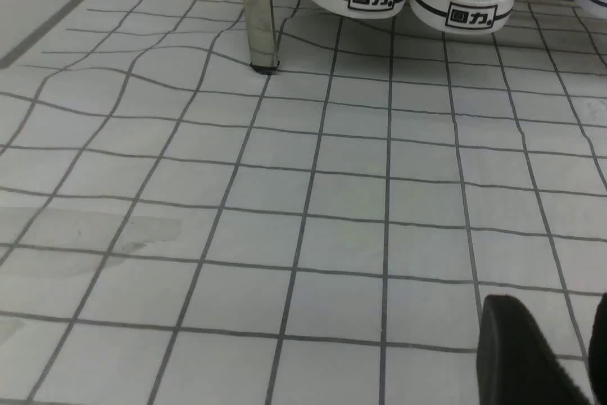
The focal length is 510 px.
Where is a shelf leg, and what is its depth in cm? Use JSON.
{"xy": [261, 34], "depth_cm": 38.2}
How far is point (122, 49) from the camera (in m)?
0.413
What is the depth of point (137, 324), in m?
0.239
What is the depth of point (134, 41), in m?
0.422
